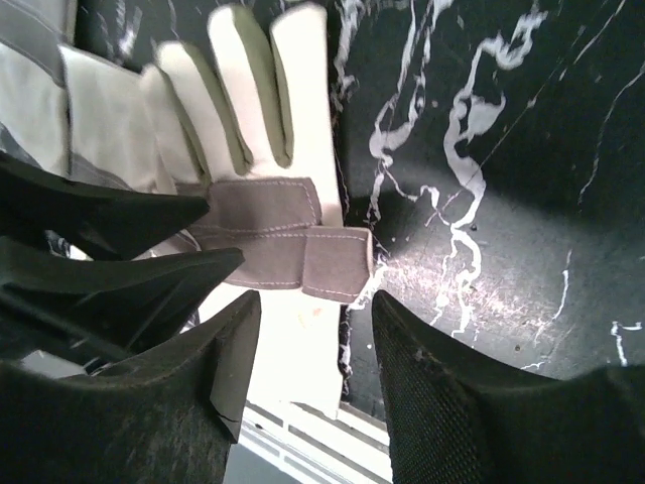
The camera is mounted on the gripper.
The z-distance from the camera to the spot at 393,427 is 10.8 centimeters.
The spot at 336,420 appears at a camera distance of 28.8 centimeters.
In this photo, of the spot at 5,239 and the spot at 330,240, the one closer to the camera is the spot at 5,239.
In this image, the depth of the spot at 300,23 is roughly 20.1 centimeters.
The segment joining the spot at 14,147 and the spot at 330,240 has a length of 38.0 centimeters.
